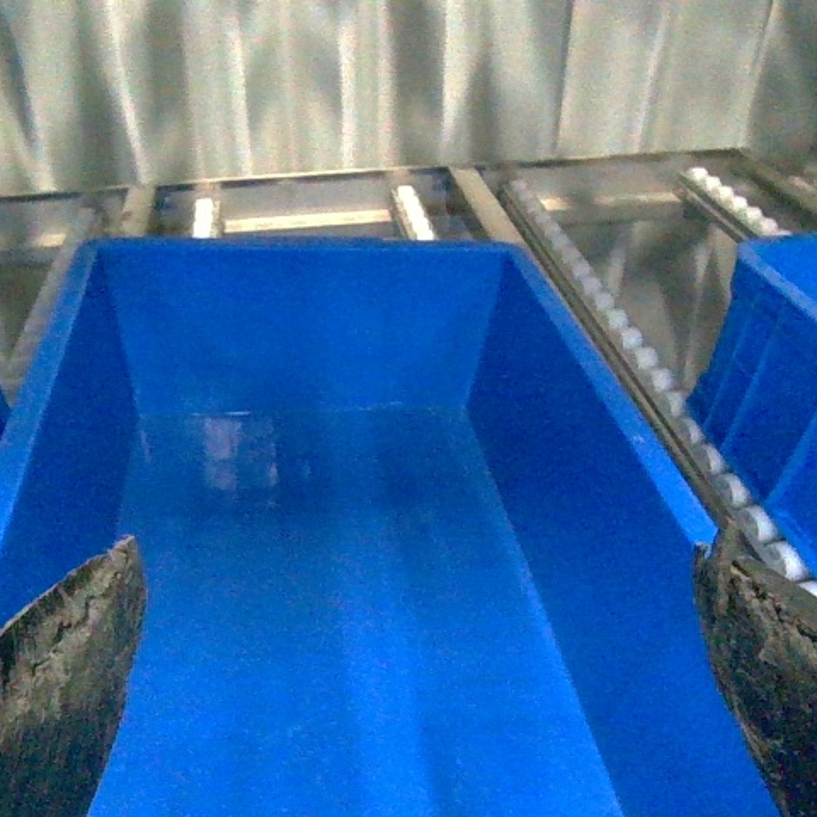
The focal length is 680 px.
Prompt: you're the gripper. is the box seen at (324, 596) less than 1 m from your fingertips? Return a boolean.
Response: true

